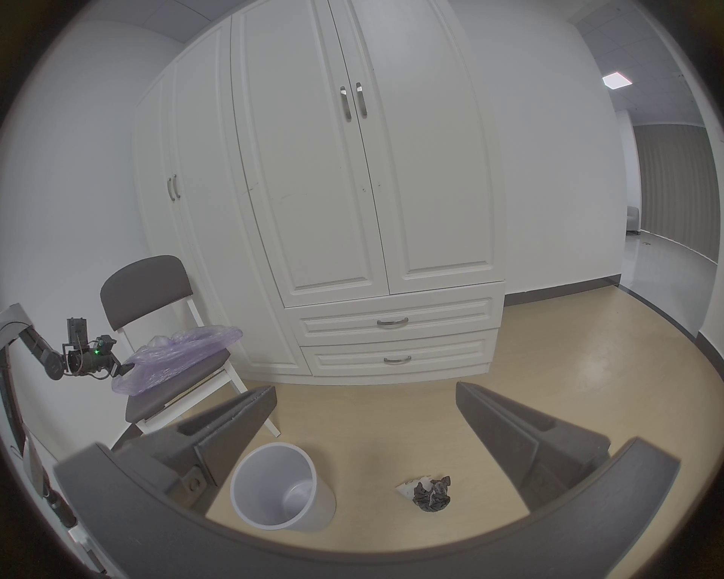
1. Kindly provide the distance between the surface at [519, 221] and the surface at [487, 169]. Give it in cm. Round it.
78 cm
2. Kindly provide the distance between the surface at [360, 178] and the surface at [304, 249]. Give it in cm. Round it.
28 cm
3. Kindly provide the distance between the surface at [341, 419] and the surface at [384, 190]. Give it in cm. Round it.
84 cm
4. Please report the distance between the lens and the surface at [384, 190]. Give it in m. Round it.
0.52 m
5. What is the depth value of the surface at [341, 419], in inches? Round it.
28 in
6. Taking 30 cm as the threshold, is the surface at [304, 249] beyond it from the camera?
yes
